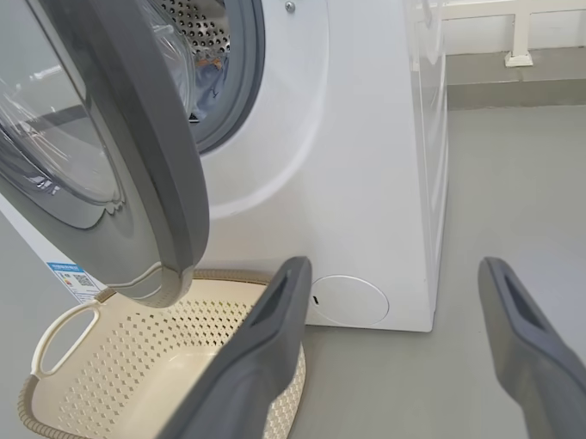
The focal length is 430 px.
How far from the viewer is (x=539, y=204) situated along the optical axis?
68.7 centimetres

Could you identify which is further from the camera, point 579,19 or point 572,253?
point 579,19

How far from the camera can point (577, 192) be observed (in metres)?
0.684

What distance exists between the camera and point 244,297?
0.560m

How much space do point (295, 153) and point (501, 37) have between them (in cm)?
92.0

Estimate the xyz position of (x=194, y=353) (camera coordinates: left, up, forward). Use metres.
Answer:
(0.133, -0.190, 0.642)

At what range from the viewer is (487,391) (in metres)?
0.461

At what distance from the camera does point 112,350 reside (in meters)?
0.591

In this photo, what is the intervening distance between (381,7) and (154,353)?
21.34 inches

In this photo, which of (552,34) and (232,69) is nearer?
(232,69)

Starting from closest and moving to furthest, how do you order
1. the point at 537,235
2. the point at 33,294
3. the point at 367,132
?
the point at 367,132 < the point at 537,235 < the point at 33,294

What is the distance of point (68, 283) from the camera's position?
711 mm

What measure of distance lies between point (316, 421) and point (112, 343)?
27.8 cm

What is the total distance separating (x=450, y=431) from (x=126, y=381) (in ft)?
1.365

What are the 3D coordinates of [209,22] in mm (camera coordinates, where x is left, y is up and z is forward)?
(134, 323, 715)

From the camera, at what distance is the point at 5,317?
2.714 ft

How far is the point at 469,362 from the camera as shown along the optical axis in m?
0.496

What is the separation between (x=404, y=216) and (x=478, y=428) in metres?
0.247

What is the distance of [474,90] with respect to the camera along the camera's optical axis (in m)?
0.981

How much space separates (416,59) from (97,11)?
260mm

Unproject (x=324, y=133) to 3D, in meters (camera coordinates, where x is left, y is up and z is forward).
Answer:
(-0.030, 0.080, 0.392)

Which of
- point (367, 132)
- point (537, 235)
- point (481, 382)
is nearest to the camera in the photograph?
point (367, 132)

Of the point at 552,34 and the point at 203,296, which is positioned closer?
the point at 203,296
